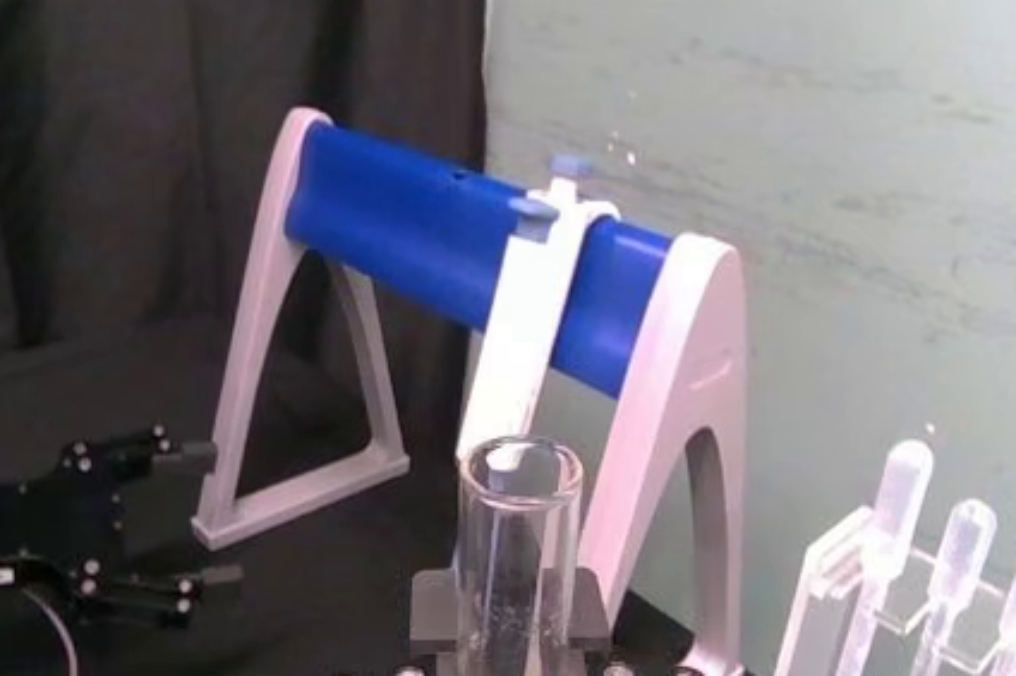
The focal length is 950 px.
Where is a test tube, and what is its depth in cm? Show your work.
Location: (521, 480)
Endpoints: (458, 612), (565, 618)
Span in the image = √((565 − 458)² + (618 − 612)²) = 107 px
Actual span ≈ 1.6 cm
Distance = focal length × actual span / span in the image = 950 × 1.6 / 107 = 14.2 cm
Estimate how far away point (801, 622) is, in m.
0.34
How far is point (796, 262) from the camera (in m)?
0.79
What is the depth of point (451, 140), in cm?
102.1
